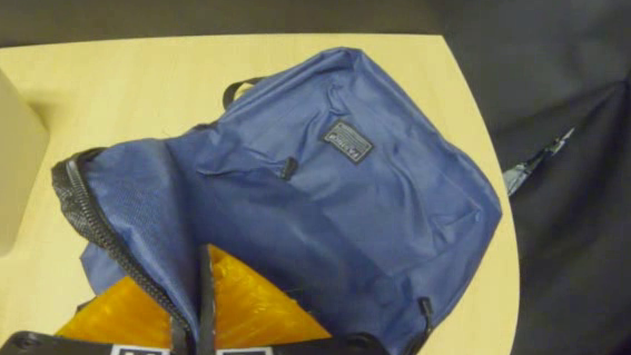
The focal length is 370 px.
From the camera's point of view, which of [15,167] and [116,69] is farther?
[116,69]

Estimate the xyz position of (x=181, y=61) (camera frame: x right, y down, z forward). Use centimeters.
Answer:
(-17.4, -17.3, 42.6)

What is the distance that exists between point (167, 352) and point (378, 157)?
283mm

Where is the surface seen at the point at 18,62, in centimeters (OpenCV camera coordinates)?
(-46.7, -19.0, 39.5)

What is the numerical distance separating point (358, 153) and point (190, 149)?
0.156 m

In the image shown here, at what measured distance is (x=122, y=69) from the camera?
0.414 meters

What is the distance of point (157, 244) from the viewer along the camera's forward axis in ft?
0.375

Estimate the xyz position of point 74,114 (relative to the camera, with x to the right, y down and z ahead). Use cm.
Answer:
(-31.0, -8.3, 37.9)

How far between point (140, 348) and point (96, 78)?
18.33 inches

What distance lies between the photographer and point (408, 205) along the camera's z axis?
325mm

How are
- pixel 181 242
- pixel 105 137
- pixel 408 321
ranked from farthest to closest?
pixel 105 137 → pixel 408 321 → pixel 181 242

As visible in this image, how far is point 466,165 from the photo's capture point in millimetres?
334

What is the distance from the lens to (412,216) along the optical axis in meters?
0.323

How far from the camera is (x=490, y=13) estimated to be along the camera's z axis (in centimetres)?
39.3

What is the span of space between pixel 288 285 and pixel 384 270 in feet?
0.279

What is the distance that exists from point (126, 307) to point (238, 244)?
7.46 inches

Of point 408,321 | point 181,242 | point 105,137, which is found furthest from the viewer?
point 105,137

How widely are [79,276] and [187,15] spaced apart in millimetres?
396

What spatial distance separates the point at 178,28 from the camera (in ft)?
1.397

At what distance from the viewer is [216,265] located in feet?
0.442

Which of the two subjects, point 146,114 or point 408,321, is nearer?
point 408,321

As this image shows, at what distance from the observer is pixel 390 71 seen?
44.4 centimetres

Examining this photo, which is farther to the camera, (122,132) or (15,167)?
(122,132)
